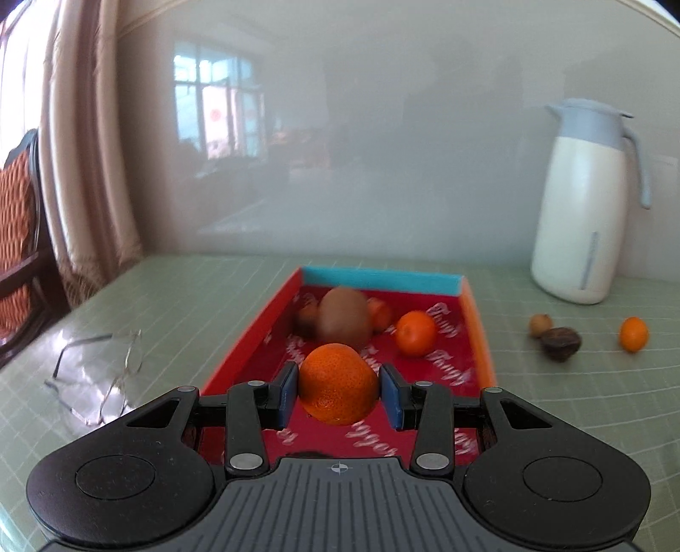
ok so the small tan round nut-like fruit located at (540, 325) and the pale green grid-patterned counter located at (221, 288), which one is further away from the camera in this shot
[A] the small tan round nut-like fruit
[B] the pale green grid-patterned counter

B

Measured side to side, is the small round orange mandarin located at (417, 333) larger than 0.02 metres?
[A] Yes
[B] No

A

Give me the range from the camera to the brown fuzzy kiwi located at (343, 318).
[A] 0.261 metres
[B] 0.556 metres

A

